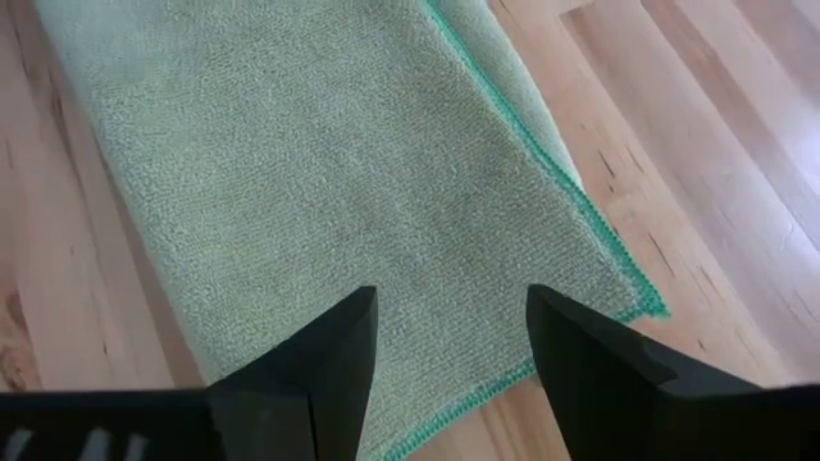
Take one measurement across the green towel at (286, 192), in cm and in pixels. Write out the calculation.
Physical size ≈ 18.8 cm
Endpoints: (153, 265), (522, 64)
Size in pixels = √((522 − 153)² + (265 − 64)²) = 420 px
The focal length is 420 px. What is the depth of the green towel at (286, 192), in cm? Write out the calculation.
Depth = focal length × physical size ÷ size in pixels = 420 × 18.8 ÷ 420 = 18.8 cm
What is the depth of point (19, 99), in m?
0.184
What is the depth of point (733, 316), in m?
0.176
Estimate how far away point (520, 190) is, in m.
0.185
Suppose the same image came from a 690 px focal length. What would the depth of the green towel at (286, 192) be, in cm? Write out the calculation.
Depth = focal length × physical size ÷ size in pixels = 690 × 18.8 ÷ 420 = 30.9 cm
